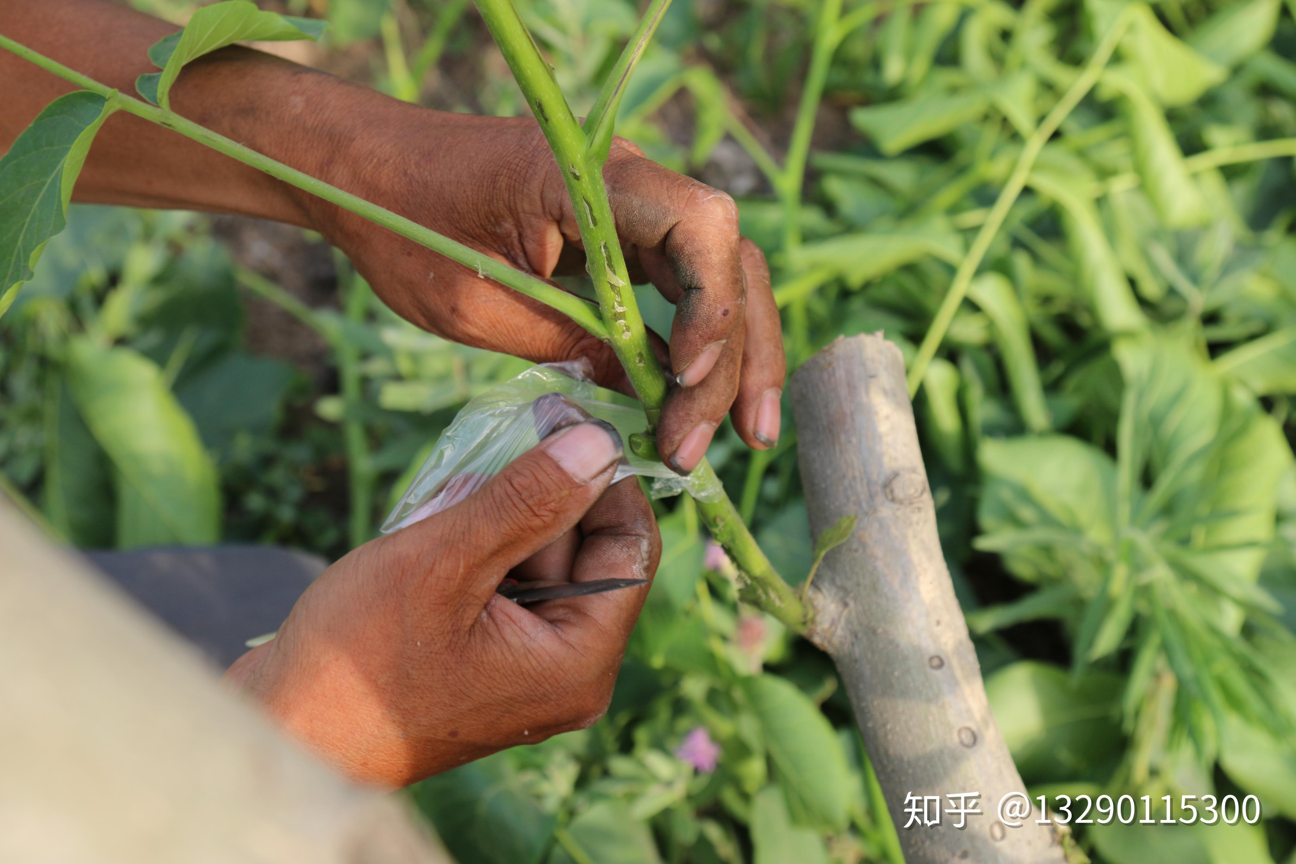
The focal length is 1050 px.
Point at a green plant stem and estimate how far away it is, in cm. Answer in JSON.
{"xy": [1012, 197], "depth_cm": 48.4}
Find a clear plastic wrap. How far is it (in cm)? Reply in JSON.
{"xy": [519, 433], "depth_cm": 31.5}
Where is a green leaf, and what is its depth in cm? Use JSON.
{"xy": [145, 448], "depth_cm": 59.4}
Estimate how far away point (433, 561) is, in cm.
28.0
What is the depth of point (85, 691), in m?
0.148
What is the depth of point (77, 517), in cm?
63.0
